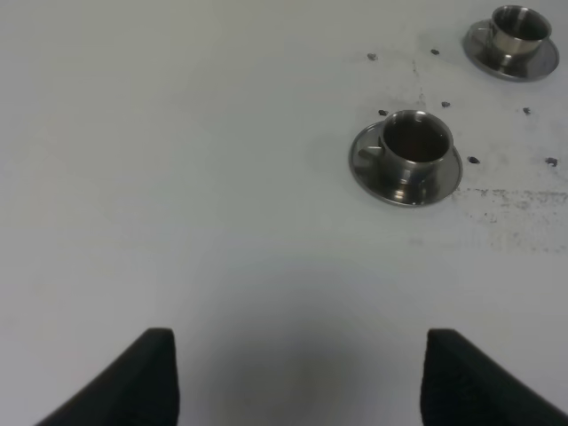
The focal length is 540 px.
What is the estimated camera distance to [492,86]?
52.1cm

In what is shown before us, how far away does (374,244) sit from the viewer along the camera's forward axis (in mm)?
416

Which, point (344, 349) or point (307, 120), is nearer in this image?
point (344, 349)

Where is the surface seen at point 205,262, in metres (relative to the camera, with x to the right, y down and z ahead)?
(-0.062, 0.034, 0.401)

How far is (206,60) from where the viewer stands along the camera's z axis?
522mm

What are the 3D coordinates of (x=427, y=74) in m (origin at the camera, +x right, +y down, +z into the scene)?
(0.134, -0.138, 0.526)

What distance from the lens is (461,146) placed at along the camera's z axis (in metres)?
0.475

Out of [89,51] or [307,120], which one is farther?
[89,51]

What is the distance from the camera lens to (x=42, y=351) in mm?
359

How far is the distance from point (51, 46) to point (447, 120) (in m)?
0.382

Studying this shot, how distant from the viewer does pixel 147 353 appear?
0.341 feet

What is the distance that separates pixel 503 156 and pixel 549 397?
20.6 cm

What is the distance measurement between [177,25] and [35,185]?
222 millimetres

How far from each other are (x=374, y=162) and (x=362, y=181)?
1.8 cm

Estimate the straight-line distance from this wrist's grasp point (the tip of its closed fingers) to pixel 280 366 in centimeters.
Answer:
24.7

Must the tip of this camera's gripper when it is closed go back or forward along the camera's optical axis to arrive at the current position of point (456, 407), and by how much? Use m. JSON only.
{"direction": "back", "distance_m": 0.021}

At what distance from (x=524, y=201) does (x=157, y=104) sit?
327mm

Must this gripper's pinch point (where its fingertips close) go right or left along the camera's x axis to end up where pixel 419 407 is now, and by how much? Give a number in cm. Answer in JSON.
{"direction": "right", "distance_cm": 8.1}

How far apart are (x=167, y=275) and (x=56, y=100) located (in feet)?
0.683

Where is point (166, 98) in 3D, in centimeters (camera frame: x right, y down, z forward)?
(-11.1, -10.7, 49.1)

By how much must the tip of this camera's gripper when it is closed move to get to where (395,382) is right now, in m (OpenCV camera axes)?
(0.067, 0.079, 0.234)

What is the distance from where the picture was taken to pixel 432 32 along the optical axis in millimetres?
562

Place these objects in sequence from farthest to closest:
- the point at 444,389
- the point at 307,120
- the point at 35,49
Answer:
the point at 35,49
the point at 307,120
the point at 444,389

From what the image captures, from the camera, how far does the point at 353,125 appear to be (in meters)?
0.485

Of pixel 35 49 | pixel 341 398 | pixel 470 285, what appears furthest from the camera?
pixel 35 49

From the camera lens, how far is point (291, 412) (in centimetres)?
34.5
